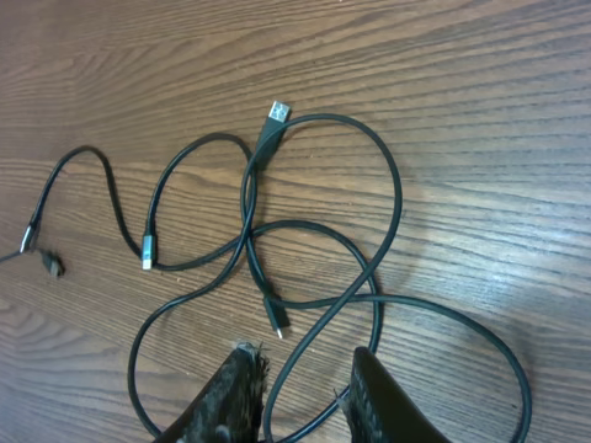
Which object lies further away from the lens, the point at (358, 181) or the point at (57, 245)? The point at (57, 245)
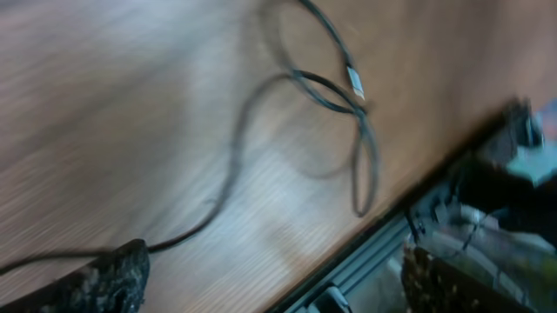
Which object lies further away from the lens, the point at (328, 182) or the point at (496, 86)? The point at (496, 86)
